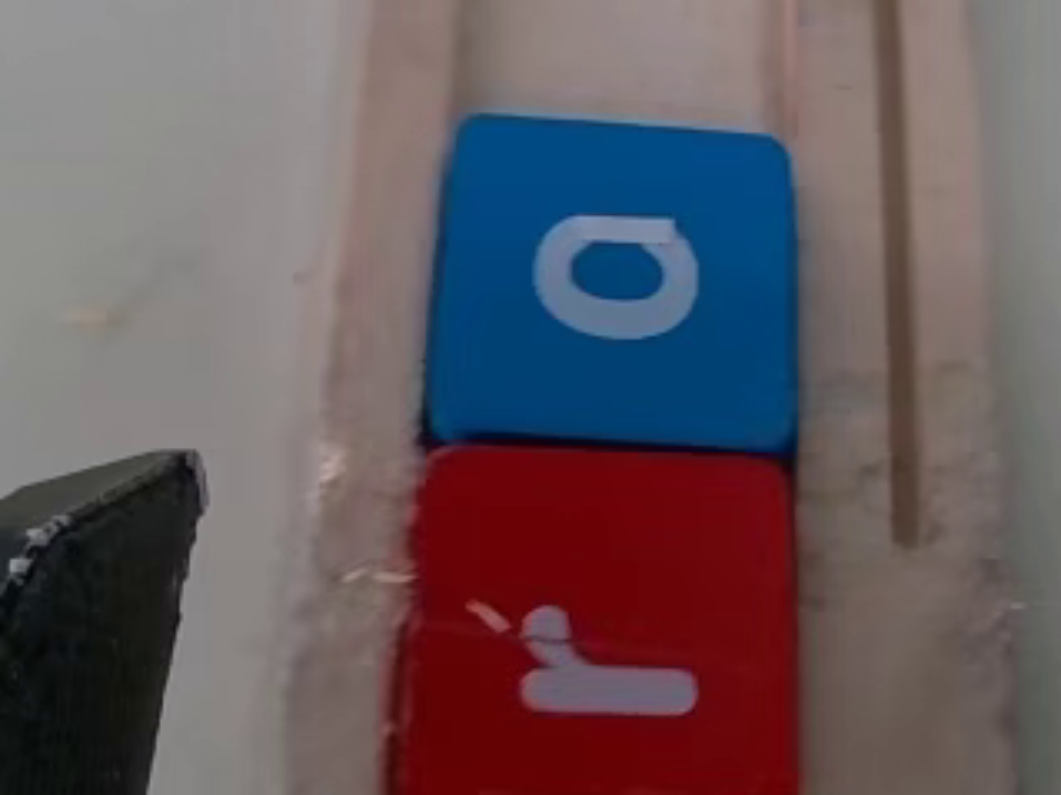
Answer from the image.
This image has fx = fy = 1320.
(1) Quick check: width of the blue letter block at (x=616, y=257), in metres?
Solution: 0.032 m
